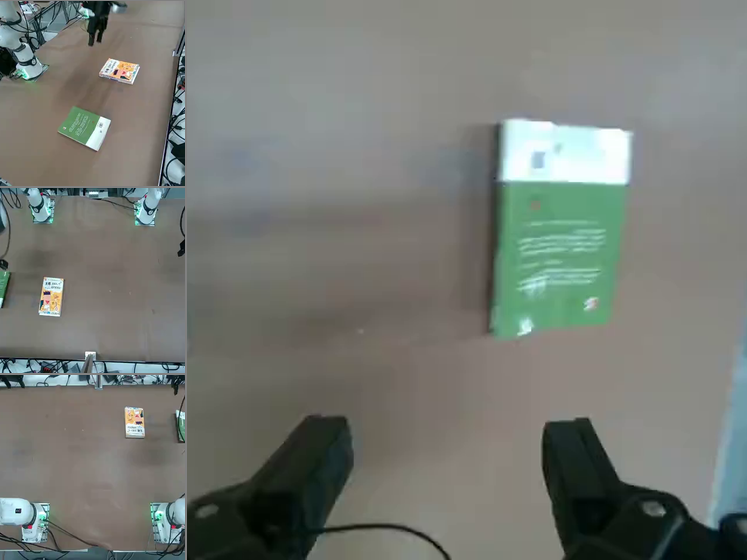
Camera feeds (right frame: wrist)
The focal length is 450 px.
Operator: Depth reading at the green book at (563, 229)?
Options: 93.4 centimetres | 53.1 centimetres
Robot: 53.1 centimetres
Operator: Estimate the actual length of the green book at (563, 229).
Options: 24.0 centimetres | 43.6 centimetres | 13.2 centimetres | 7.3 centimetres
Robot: 24.0 centimetres
